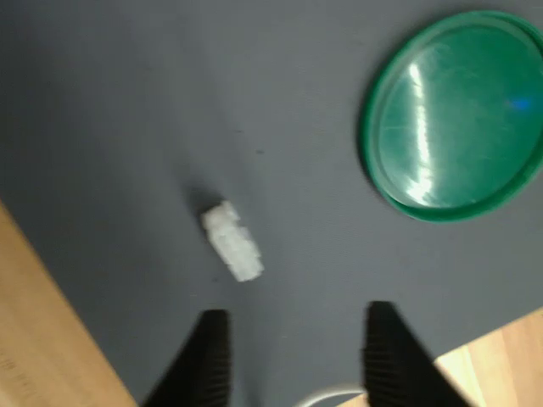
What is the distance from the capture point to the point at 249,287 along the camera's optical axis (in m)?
0.224

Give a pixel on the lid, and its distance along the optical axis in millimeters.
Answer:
[455, 114], 215 millimeters

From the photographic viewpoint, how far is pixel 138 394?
230 mm

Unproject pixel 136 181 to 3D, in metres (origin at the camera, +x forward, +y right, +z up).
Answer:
(0.199, -0.052, 0.008)

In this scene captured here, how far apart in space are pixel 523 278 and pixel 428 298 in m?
0.050

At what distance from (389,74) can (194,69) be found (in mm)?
75

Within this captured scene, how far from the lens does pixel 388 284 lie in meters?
0.239

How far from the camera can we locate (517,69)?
213 millimetres

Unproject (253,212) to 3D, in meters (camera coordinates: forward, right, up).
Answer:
(0.213, -0.008, -0.004)

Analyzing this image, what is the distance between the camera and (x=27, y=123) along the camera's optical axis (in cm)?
18.4

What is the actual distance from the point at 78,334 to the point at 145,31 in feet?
0.404

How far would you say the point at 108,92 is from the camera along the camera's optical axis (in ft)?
0.611

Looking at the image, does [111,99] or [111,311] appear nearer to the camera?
[111,99]

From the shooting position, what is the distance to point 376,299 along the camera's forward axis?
0.802 ft

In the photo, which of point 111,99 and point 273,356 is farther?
point 273,356

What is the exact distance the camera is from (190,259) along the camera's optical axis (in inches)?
8.42

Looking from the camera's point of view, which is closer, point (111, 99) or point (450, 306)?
point (111, 99)

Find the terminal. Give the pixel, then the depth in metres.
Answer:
(232,241), 0.197 metres

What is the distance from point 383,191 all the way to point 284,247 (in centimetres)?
4.8
